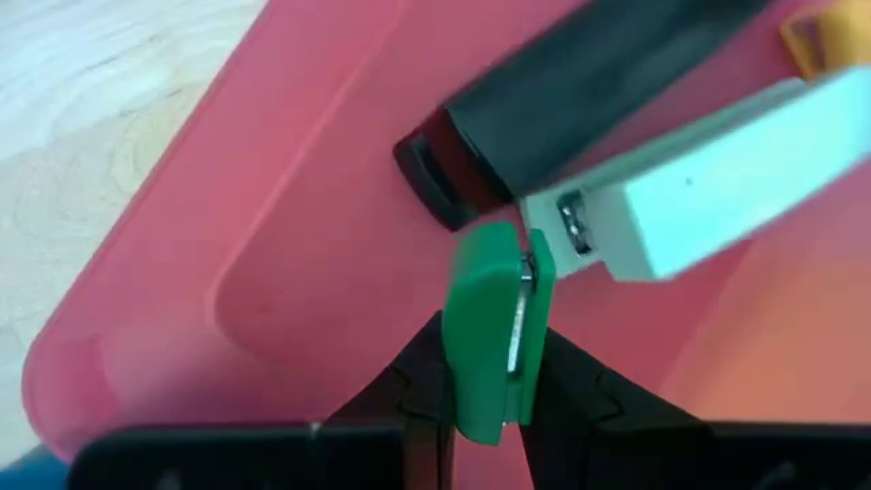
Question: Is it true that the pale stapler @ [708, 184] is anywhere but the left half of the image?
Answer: Yes.

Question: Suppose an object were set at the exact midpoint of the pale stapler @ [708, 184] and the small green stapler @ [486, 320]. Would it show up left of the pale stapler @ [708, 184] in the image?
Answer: Yes.

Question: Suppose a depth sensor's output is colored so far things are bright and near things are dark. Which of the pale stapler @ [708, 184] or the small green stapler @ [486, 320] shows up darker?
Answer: The small green stapler.

